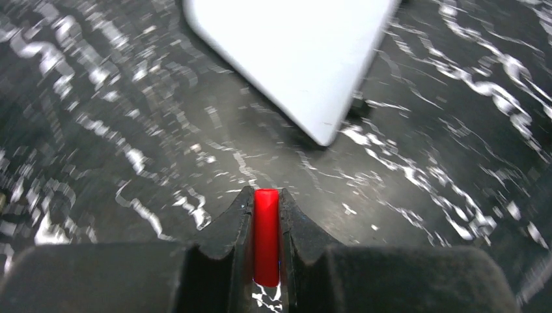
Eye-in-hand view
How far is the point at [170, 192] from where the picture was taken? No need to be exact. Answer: About 31 cm.
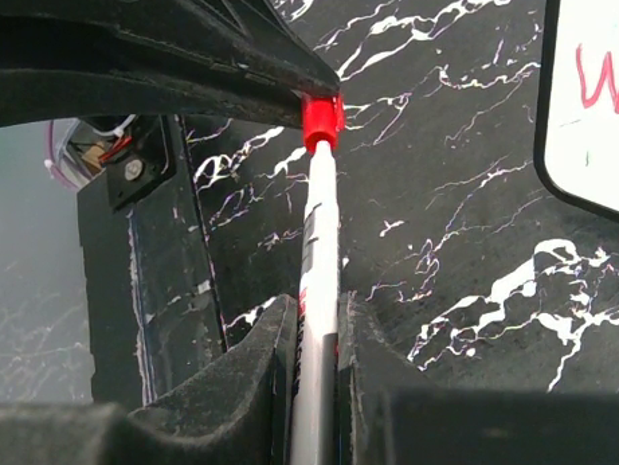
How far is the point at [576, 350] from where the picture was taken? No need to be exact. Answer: About 26 cm.
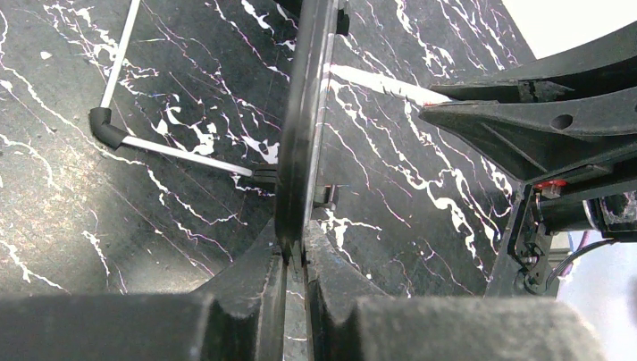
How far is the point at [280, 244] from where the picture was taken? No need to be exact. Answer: About 10 cm.
